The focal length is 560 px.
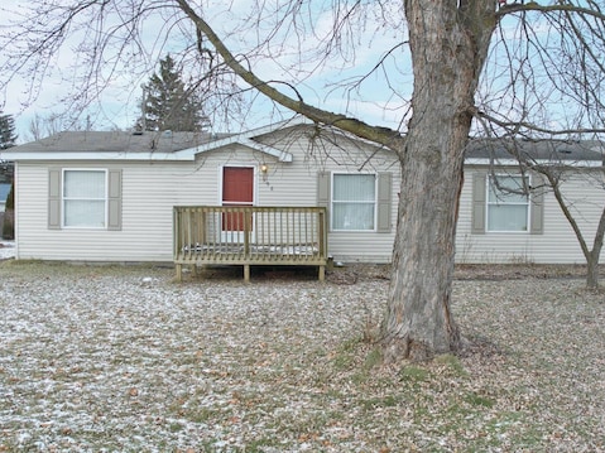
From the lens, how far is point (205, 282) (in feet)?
31.5

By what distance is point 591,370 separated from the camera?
14.2 feet

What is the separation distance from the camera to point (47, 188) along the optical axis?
11.7 m

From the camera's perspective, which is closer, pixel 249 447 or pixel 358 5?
pixel 249 447

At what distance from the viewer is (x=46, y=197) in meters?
11.7

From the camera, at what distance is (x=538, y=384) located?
398 cm

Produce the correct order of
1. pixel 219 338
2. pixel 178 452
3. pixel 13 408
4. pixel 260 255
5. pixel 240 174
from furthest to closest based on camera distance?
pixel 240 174
pixel 260 255
pixel 219 338
pixel 13 408
pixel 178 452

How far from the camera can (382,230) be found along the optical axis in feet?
37.7

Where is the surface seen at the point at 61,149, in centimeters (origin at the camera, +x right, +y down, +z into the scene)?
(-488, -156, 1163)

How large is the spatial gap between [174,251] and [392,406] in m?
6.58

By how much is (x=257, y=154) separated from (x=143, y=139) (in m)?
3.06

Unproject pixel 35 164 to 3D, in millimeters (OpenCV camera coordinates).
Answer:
(-5413, -1260, 11695)

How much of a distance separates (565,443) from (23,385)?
3.64 meters

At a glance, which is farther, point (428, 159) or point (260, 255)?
point (260, 255)

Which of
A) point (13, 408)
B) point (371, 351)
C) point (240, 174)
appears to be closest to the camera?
point (13, 408)

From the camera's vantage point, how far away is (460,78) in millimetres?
4274

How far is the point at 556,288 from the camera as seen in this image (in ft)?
28.1

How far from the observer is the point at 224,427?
3381 mm

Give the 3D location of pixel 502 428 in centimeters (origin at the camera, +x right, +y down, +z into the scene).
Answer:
(119, 121, 327)

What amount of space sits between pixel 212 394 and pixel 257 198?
7735 millimetres

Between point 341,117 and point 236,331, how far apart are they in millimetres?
2525

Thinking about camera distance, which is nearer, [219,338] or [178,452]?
[178,452]

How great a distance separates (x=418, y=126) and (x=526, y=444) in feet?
7.80
